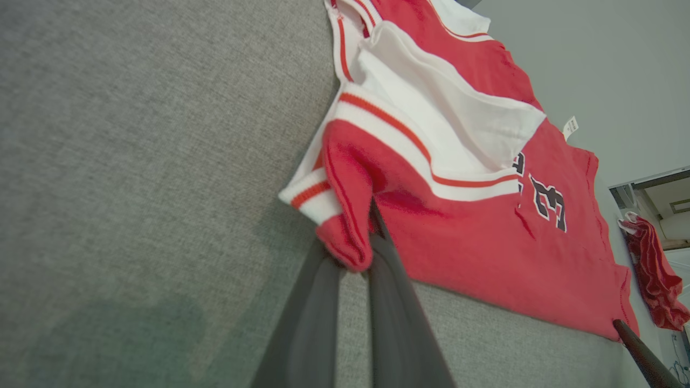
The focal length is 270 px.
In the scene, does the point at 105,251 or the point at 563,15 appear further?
the point at 563,15

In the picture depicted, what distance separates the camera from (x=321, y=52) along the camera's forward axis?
5.64 inches

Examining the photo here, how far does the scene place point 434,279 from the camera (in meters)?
0.14

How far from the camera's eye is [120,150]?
85 millimetres

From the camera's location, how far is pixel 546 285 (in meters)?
0.20

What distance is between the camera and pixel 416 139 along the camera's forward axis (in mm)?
102

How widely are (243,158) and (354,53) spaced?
9.3 centimetres

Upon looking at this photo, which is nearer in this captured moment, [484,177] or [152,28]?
[152,28]

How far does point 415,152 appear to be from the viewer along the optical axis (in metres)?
0.10

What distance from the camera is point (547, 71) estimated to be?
0.66 m

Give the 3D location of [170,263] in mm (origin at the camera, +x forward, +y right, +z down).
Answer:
(86, -59, 26)

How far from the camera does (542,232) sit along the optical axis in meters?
0.21

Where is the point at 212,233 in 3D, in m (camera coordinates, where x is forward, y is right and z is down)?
(0.094, -0.049, 0.017)

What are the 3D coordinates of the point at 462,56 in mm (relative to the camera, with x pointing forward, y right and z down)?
(221, 99, -110)

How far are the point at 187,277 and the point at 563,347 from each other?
277mm

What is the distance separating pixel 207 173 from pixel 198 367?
6.7 cm

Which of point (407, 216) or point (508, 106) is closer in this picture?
point (407, 216)

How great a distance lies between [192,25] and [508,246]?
0.22 meters

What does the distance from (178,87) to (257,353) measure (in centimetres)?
10.5

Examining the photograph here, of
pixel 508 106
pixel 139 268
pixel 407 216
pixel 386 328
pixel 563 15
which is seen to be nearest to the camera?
pixel 386 328

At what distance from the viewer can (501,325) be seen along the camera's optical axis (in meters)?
0.17

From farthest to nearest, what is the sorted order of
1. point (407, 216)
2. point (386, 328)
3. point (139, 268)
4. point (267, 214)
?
point (407, 216) > point (267, 214) > point (139, 268) > point (386, 328)

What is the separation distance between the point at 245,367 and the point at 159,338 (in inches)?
1.20
